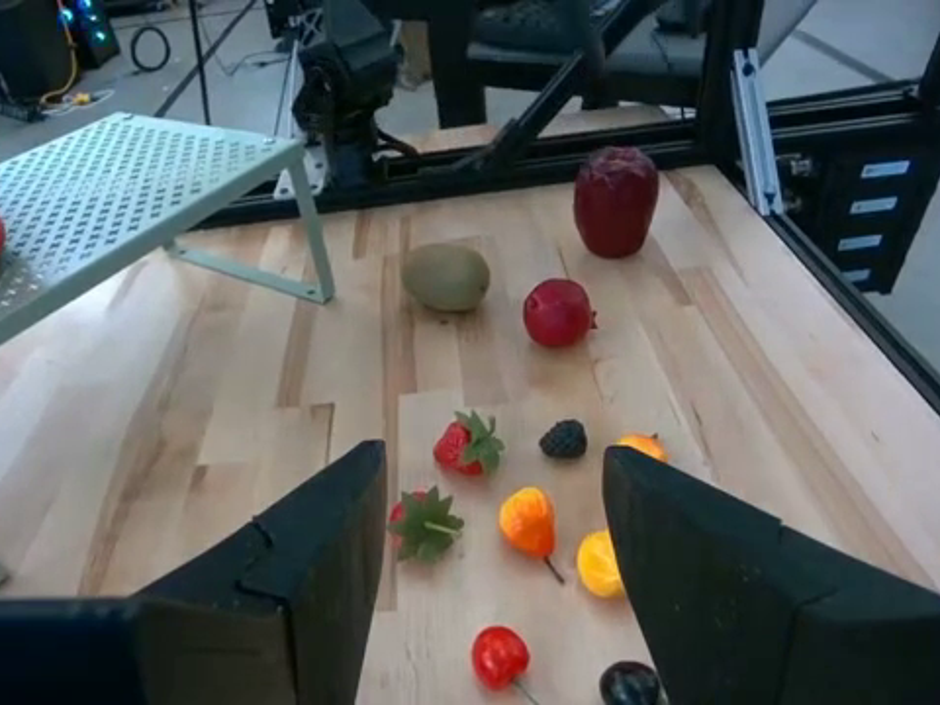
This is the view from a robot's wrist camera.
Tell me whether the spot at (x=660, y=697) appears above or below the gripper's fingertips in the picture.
below

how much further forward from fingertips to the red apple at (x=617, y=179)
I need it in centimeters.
40.1 cm

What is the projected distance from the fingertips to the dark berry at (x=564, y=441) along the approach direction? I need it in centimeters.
23.0 cm

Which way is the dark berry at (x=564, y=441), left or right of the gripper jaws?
right

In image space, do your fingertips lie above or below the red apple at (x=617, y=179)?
below

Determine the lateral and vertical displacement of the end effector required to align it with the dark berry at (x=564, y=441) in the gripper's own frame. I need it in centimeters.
6.2 cm right and 11.4 cm down

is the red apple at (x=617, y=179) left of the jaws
no

